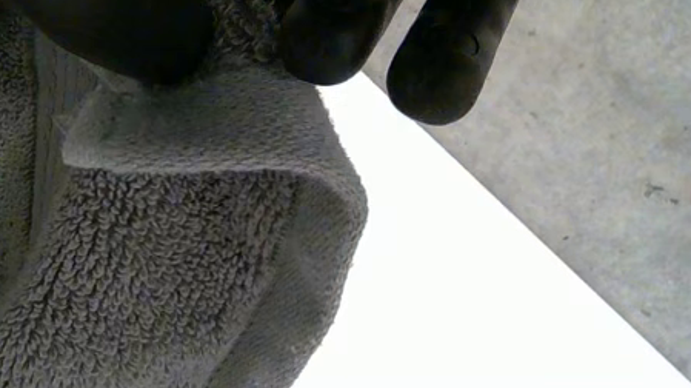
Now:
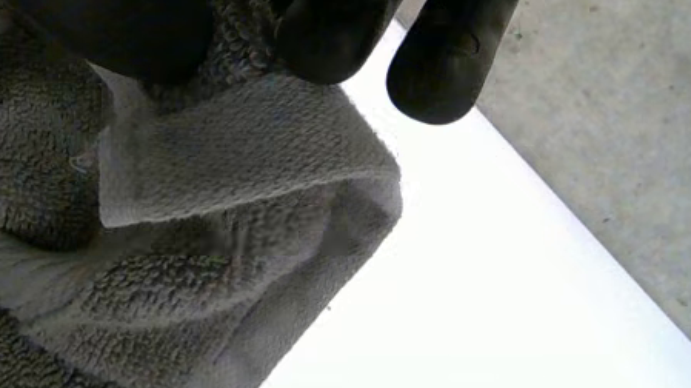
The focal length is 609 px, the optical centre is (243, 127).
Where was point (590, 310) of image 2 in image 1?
[554, 332]
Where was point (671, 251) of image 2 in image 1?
[630, 264]
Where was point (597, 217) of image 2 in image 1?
[557, 236]
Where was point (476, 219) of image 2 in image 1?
[433, 253]
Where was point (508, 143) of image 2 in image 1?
[465, 169]
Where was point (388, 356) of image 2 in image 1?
out of view
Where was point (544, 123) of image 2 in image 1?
[497, 147]
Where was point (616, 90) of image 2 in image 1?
[561, 110]
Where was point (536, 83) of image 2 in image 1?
[485, 109]
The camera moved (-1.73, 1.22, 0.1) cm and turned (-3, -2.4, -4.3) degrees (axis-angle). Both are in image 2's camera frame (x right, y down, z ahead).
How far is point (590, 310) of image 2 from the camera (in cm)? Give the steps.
In image 1: (554, 332)
Lens distortion: small
With the camera's turn undone = (554, 332) rotated by (3, 2.4, 4.3) degrees = (566, 325)
Parallax in x = 566 - 590 = -24 px
Pixels from centre = 566 - 243 = 323 px
Depth = (focal length × move right - pixels from centre × move ahead) / parallax = (609 × (-1.73) - 323 × 0.1) / (-24) = (-1053.57 - 32.3) / (-24) = -1085.87 / (-24) = 45.2 cm
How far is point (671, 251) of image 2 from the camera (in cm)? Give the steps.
In image 1: (630, 264)
Lens distortion: small
With the camera's turn undone = (630, 264) rotated by (3, 2.4, 4.3) degrees = (651, 264)
Parallax in x = 651 - 671 = -20 px
Pixels from centre = 651 - 243 = 408 px
Depth = (focal length × move right - pixels from centre × move ahead) / parallax = (609 × (-1.73) - 408 × 0.1) / (-20) = (-1053.57 - 40.8) / (-20) = -1094.37 / (-20) = 54.7 cm
